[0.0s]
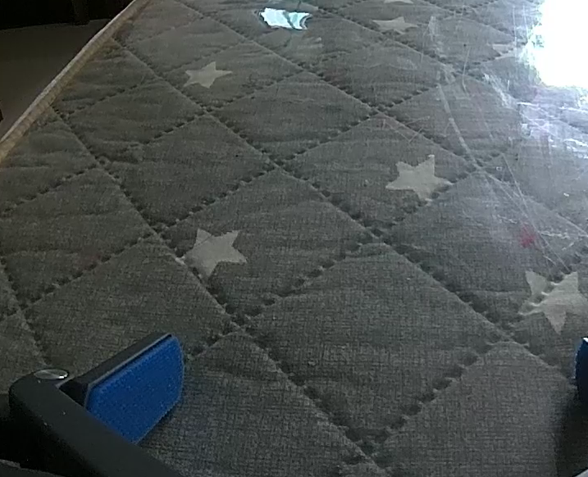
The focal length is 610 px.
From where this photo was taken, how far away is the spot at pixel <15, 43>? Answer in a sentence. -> The spot at pixel <15, 43> is at a depth of 2.097 m.
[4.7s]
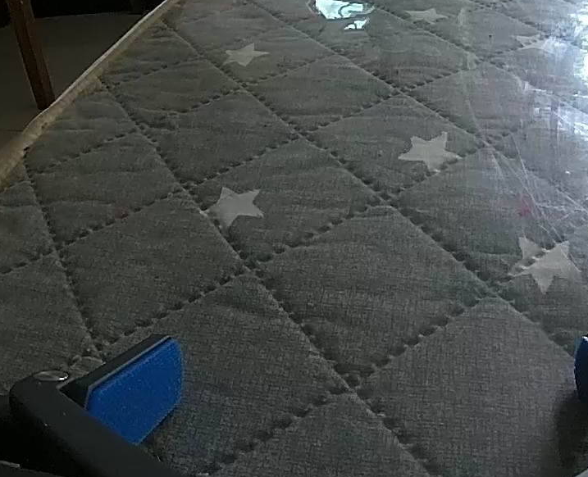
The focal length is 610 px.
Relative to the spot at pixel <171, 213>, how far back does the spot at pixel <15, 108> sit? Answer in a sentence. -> Along the optical axis, the spot at pixel <15, 108> is offset behind the spot at pixel <171, 213> by 1.542 m.
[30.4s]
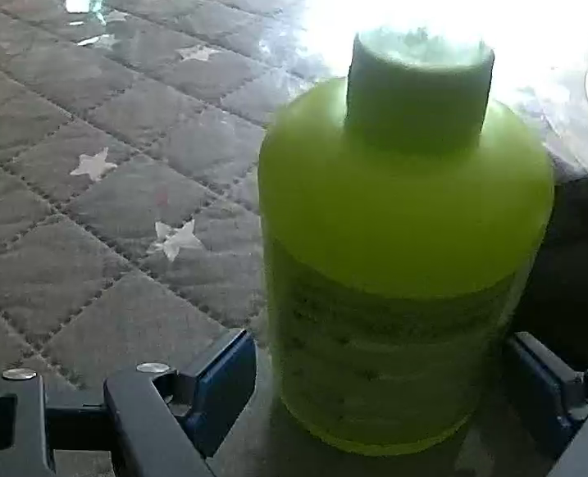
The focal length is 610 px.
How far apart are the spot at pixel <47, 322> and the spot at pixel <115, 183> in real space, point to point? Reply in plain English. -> Straight-line distance, the spot at pixel <47, 322> to the spot at pixel <115, 183>: 0.081 m.
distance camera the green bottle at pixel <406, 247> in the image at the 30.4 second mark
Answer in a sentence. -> The scene depth at the green bottle at pixel <406, 247> in the image at the 30.4 second mark is 0.105 m.
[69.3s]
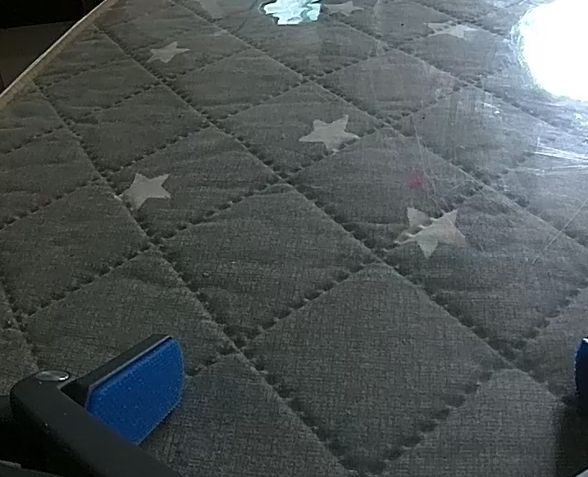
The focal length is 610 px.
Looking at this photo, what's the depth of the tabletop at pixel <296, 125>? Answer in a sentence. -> The z-distance from the camera to the tabletop at pixel <296, 125> is 0.249 m.
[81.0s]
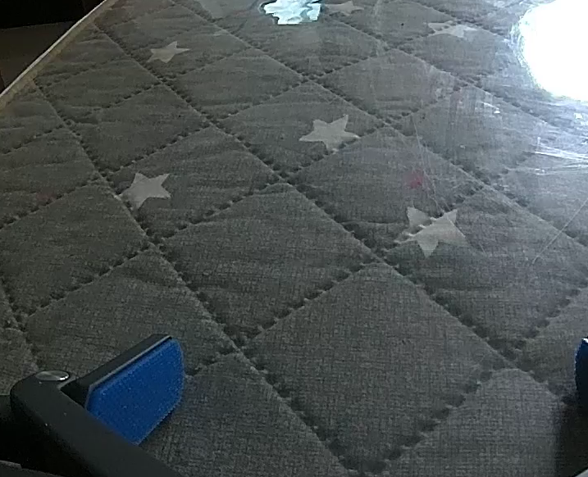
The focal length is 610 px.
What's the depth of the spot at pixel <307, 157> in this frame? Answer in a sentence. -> By my estimate, the spot at pixel <307, 157> is 0.230 m from the camera.
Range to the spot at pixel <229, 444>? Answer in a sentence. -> From where the picture was taken, the spot at pixel <229, 444> is about 0.143 m away.
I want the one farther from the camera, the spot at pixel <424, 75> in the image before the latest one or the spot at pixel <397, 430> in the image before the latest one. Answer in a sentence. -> As for the spot at pixel <424, 75> in the image before the latest one and the spot at pixel <397, 430> in the image before the latest one, the farther away is the spot at pixel <424, 75> in the image before the latest one.
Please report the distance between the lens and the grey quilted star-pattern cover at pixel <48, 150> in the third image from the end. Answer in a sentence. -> Along the camera's viewing axis, the grey quilted star-pattern cover at pixel <48, 150> in the third image from the end is 0.286 m out.
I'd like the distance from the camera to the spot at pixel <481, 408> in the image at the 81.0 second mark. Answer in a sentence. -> Looking through the camera, the spot at pixel <481, 408> in the image at the 81.0 second mark is about 0.143 m away.
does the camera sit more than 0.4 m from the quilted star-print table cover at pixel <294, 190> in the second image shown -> no
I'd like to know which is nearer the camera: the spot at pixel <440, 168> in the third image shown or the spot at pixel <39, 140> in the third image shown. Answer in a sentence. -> Between the spot at pixel <39, 140> in the third image shown and the spot at pixel <440, 168> in the third image shown, the nearer to the camera turns out to be the spot at pixel <440, 168> in the third image shown.
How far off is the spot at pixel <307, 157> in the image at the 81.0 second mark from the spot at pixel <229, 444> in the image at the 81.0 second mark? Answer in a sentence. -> The actual distance between the spot at pixel <229, 444> in the image at the 81.0 second mark and the spot at pixel <307, 157> in the image at the 81.0 second mark is close to 0.121 m.
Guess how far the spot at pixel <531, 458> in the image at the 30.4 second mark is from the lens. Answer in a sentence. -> Looking through the camera, the spot at pixel <531, 458> in the image at the 30.4 second mark is about 0.172 m away.
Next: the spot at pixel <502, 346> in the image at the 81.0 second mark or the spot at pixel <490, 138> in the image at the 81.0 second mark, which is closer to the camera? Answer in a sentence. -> Looking at the spot at pixel <502, 346> in the image at the 81.0 second mark and the spot at pixel <490, 138> in the image at the 81.0 second mark, what sits nearer the lens is the spot at pixel <502, 346> in the image at the 81.0 second mark.
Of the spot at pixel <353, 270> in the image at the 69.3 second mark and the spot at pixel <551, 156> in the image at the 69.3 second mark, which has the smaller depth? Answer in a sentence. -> Comparing the spot at pixel <353, 270> in the image at the 69.3 second mark with the spot at pixel <551, 156> in the image at the 69.3 second mark, the nearer to the camera is the spot at pixel <353, 270> in the image at the 69.3 second mark.
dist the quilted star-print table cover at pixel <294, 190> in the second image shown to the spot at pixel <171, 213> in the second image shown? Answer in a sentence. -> Going straight from the quilted star-print table cover at pixel <294, 190> in the second image shown to the spot at pixel <171, 213> in the second image shown covers 0.044 m.
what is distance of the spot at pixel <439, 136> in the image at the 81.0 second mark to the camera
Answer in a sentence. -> Relative to the camera, the spot at pixel <439, 136> in the image at the 81.0 second mark sits at a depth of 0.236 m.
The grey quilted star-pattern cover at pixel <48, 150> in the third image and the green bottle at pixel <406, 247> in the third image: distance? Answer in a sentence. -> Taking depth into account, the grey quilted star-pattern cover at pixel <48, 150> in the third image and the green bottle at pixel <406, 247> in the third image are 0.235 m apart.
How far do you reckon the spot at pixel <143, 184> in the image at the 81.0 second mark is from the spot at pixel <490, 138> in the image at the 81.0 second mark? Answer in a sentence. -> The real-world distance between the spot at pixel <143, 184> in the image at the 81.0 second mark and the spot at pixel <490, 138> in the image at the 81.0 second mark is approximately 0.137 m.
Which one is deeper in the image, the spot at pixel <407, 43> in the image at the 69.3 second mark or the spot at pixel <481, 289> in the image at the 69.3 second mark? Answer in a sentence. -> Comparing the spot at pixel <481, 289> in the image at the 69.3 second mark with the spot at pixel <407, 43> in the image at the 69.3 second mark, the object at greater depth is the spot at pixel <407, 43> in the image at the 69.3 second mark.
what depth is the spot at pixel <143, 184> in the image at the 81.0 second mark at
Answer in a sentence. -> The range from the camera to the spot at pixel <143, 184> in the image at the 81.0 second mark is 0.226 m.
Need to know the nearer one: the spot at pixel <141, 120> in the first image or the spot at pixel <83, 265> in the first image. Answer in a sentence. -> Between the spot at pixel <83, 265> in the first image and the spot at pixel <141, 120> in the first image, the nearer to the camera turns out to be the spot at pixel <83, 265> in the first image.
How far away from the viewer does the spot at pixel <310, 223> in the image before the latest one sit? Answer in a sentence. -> The spot at pixel <310, 223> in the image before the latest one lies at roughly 0.202 m from the camera.
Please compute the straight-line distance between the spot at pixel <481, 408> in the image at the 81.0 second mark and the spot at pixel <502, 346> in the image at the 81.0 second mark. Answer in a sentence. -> The direct distance between the spot at pixel <481, 408> in the image at the 81.0 second mark and the spot at pixel <502, 346> in the image at the 81.0 second mark works out to 0.022 m.
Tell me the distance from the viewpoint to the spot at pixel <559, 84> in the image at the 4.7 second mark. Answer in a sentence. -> The distance between the camera and the spot at pixel <559, 84> in the image at the 4.7 second mark comes out to 0.255 m.
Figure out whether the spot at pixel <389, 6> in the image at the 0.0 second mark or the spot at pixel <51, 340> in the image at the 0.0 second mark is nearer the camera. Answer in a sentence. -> Between the spot at pixel <51, 340> in the image at the 0.0 second mark and the spot at pixel <389, 6> in the image at the 0.0 second mark, the one more in the foreground is the spot at pixel <51, 340> in the image at the 0.0 second mark.
